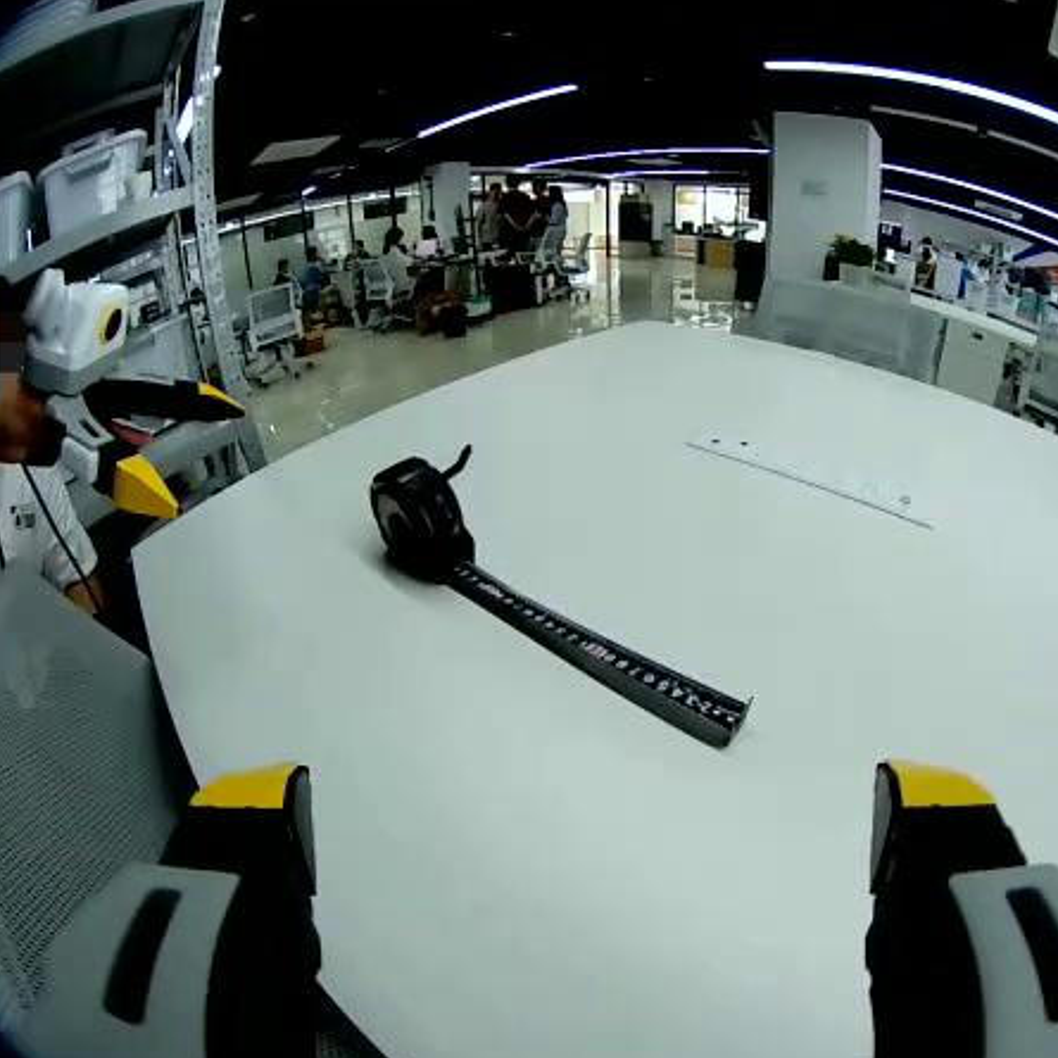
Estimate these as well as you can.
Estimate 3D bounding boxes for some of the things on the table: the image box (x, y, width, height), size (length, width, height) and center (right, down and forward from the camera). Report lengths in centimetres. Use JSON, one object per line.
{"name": "black tape measure", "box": [371, 447, 378, 302], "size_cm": [29.8, 6.2, 8.0], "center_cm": [0.6, 3.5, 32.5]}

